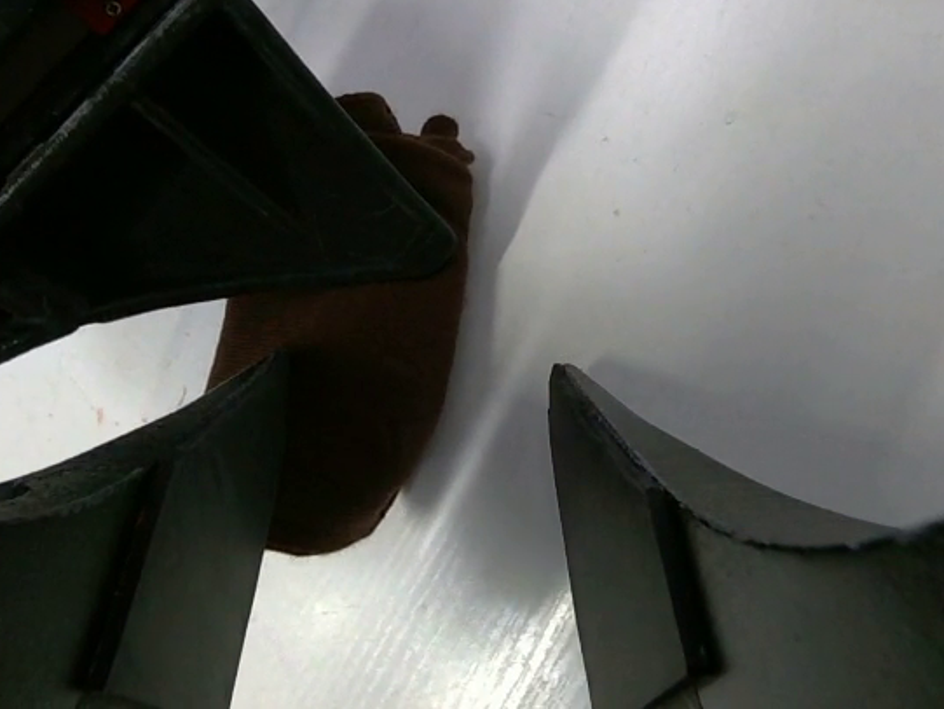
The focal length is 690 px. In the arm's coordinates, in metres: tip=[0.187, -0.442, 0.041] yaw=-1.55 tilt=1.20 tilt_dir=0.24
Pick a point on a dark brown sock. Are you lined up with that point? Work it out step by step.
Dark brown sock: pixel (372, 346)
Going straight down, the gripper lands at: (447, 383)
Gap right in the image ≈ -0.010 m
Gap up in the image ≈ 0.006 m
Image right, in the arm's axes = (cos(yaw), sin(yaw)) = (cos(-1.55), sin(-1.55)) = (0.021, -1.000)
Image up, in the arm's axes = (-sin(yaw), cos(yaw)) = (1.000, 0.021)
Move = gap right * image right + gap up * image up = -0.010 * (0.021, -1.000) + 0.006 * (1.000, 0.021) = (0.006, 0.010) m
New position = tip + move = (0.187, -0.442) + (0.006, 0.010) = (0.193, -0.432) m
Distance to move = sqrt(0.006^2 + 0.010^2) = 0.012 m
Lined up (within 0.02 m)? 0.012 < 0.02, so yes
